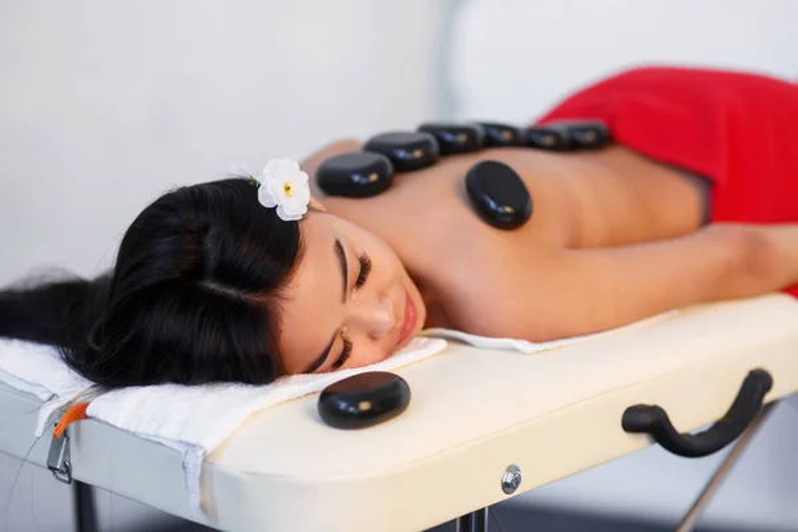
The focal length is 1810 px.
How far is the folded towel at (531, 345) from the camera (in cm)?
170.9
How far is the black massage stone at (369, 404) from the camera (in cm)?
148.4
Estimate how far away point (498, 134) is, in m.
1.984
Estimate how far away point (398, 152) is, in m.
1.863
